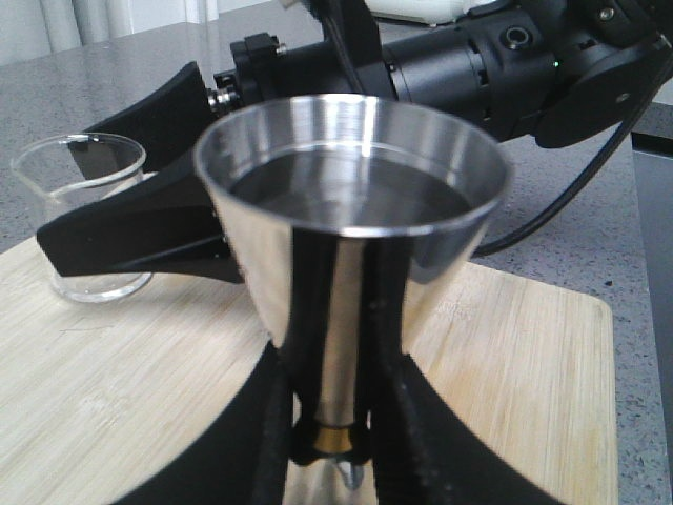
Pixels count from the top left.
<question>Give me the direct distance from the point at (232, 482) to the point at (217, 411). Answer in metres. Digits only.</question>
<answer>0.129</answer>
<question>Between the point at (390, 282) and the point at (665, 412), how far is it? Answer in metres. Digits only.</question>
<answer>0.203</answer>
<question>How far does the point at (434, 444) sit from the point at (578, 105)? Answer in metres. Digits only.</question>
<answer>0.195</answer>
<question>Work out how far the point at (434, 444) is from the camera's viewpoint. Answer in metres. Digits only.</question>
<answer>0.075</answer>
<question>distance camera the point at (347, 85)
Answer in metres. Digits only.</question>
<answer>0.201</answer>
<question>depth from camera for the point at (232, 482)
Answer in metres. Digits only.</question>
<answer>0.064</answer>
